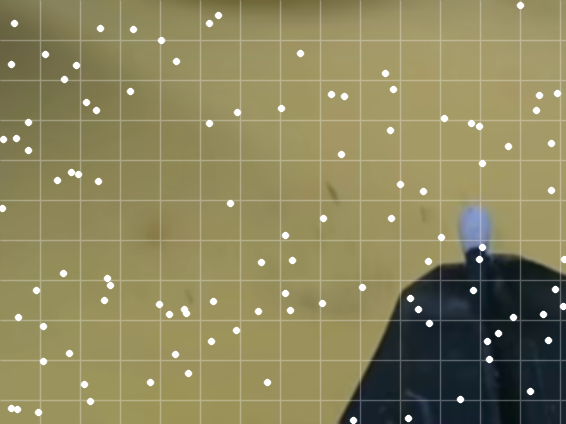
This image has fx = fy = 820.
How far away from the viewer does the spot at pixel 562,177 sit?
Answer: 15.2 centimetres
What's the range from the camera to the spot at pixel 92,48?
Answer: 17.1 centimetres
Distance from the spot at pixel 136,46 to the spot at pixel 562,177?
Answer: 9.0 centimetres
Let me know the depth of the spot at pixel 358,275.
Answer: 13.6 centimetres
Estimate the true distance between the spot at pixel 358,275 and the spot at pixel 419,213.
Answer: 1.8 centimetres
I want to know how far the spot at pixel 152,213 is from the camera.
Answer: 14.3 centimetres
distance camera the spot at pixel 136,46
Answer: 17.2 centimetres
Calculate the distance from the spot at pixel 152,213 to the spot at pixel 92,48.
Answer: 4.6 centimetres
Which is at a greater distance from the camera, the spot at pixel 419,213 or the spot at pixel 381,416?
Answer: the spot at pixel 419,213
